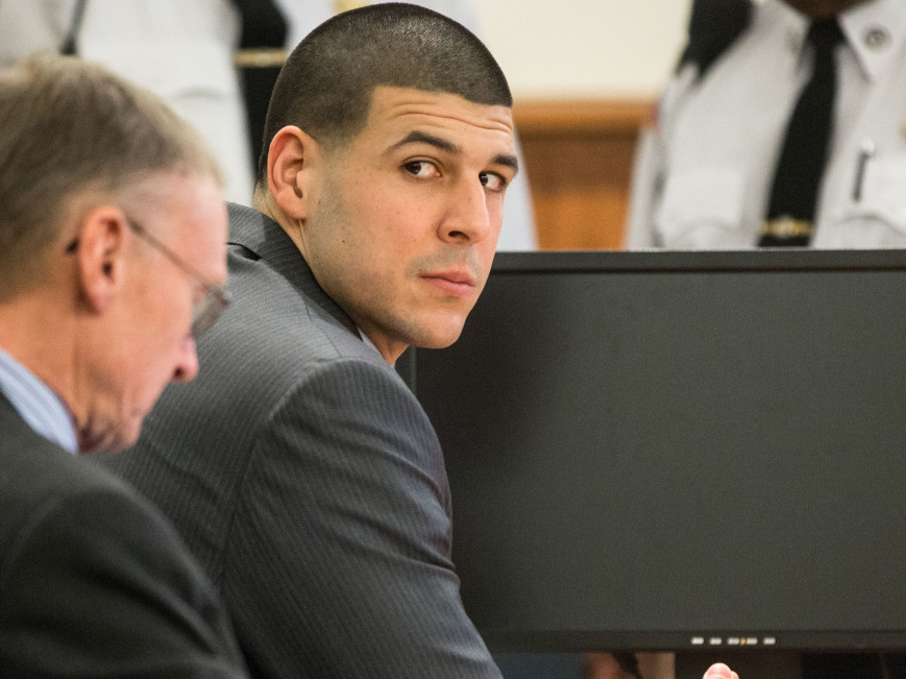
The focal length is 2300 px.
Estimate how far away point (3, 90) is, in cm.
135.2
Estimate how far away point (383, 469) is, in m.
1.582
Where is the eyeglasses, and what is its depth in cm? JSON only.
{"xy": [210, 291], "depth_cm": 141.3}
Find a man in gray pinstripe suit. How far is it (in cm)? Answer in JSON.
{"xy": [343, 413], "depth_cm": 157.8}
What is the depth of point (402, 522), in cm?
157.0
